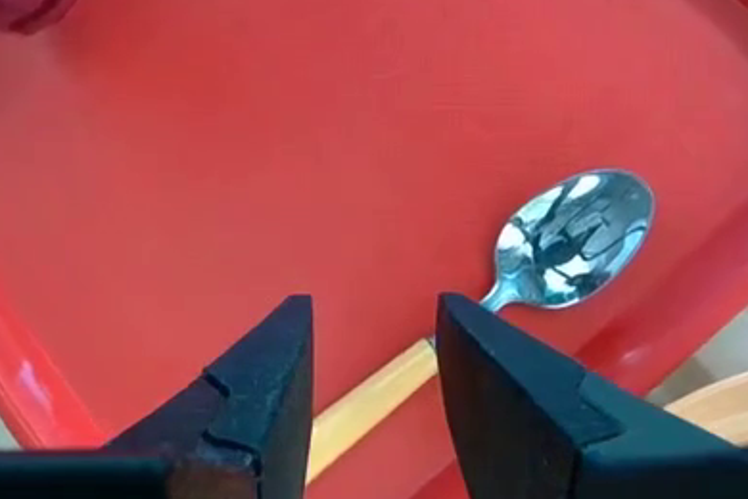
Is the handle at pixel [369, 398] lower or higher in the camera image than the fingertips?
lower
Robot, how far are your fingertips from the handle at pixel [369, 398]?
15.2 centimetres
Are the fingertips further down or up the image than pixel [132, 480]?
up
